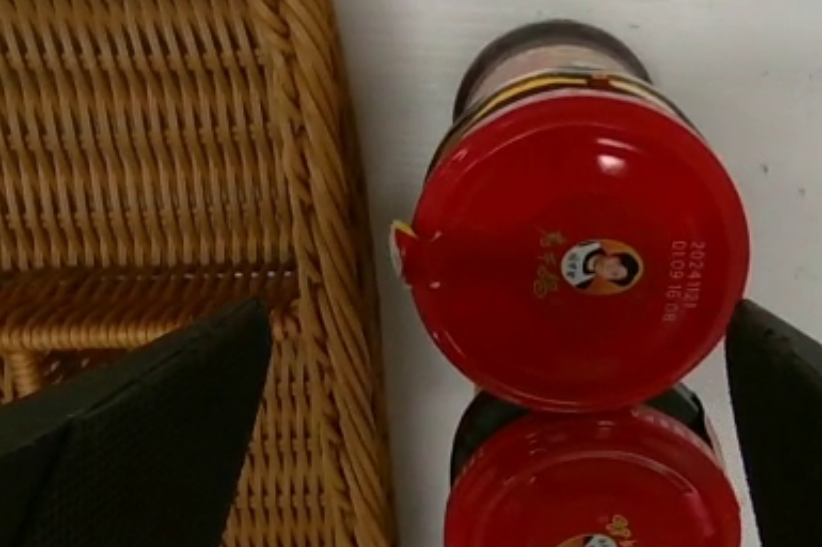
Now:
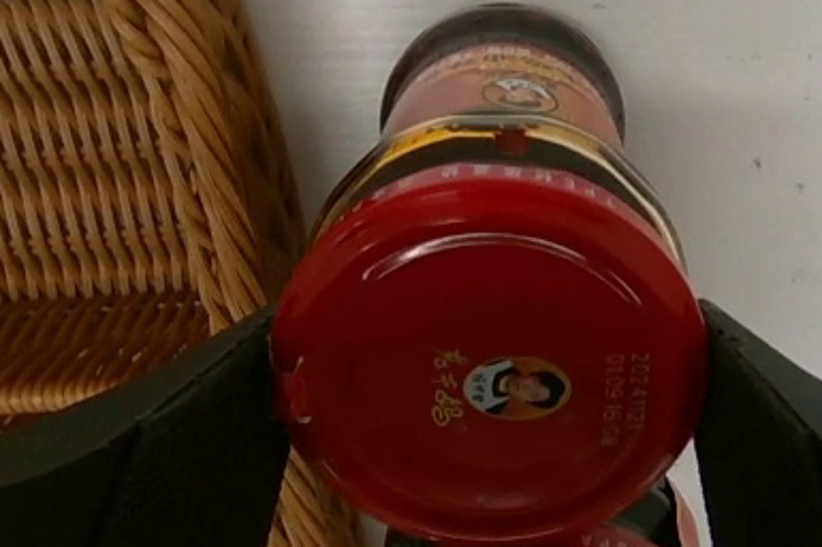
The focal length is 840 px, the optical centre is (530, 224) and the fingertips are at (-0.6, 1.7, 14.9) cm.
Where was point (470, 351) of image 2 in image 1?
[568, 233]
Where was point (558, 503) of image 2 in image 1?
[624, 373]
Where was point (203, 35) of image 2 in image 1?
[324, 19]
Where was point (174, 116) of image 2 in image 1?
[292, 84]
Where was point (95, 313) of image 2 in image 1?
[179, 278]
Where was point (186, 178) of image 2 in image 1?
[295, 138]
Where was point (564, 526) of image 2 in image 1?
[627, 395]
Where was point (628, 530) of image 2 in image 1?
[670, 417]
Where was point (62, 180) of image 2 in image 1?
[163, 159]
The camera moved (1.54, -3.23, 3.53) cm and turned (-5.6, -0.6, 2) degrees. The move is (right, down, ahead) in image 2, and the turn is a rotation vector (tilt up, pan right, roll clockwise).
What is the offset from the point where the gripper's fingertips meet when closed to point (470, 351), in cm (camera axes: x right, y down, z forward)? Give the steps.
In image 1: (568, 233)
Lens distortion: small
Without the rotation = (568, 233) rotated by (5.6, 0.6, -2) degrees = (576, 149)
Shift in y = 149 - 351 = -202 px
Pixels from centre = 149 - 224 = -75 px
Depth = (focal length * move down - pixels from centre * move ahead) / shift = (840 * (-3.23) - (-75) * 3.53) / (-202) = (-2713.2 - (-264.75)) / (-202) = -2448.45 / (-202) = 12.1 cm
Right of the camera = (x - centre x) * depth / focal length = (470 - 530) * 12.1 / 840 = -0.9 cm
Down from the camera = (y - centre y) * depth / focal length = (351 - 224) * 12.1 / 840 = 1.8 cm
Offset = (right, down, depth) - fingertips = (-0.9, 1.8, 12.1) - (-0.6, 1.7, 14.9) = (-0.3, 0.1, -2.8) cm
Between the fingers? no
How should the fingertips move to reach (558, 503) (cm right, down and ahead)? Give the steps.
In image 1: (624, 373)
Lens distortion: small
Without the rotation = (624, 373) rotated by (5.6, 0.6, -2) degrees = (635, 286)
Shift in y = 286 - 503 = -217 px
Pixels from centre = 286 - 224 = 62 px
Depth = (focal length * move down - pixels from centre * move ahead) / shift = (840 * (-3.23) - 62 * 3.53) / (-217) = (-2713.2 - 218.86) / (-217) = -2932.06 / (-217) = 13.5 cm
Right of the camera = (x - centre x) * depth / focal length = (558 - 530) * 13.5 / 840 = 0.5 cm
Down from the camera = (y - centre y) * depth / focal length = (503 - 224) * 13.5 / 840 = 4.5 cm
Offset = (right, down, depth) - fingertips = (0.5, 4.5, 13.5) - (-0.6, 1.7, 14.9) = (1.1, 2.8, -1.4) cm
Between the fingers? maybe
